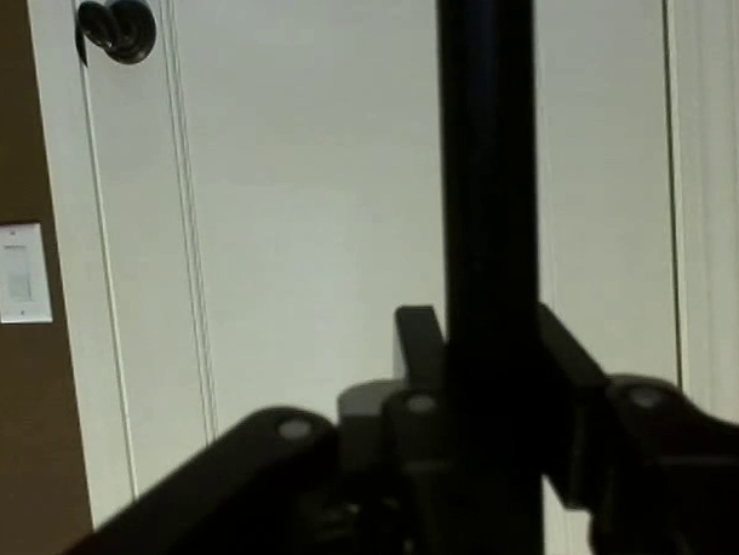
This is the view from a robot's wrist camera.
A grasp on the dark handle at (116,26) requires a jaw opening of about 0.079 metres.
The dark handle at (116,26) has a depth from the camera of 0.932 metres.
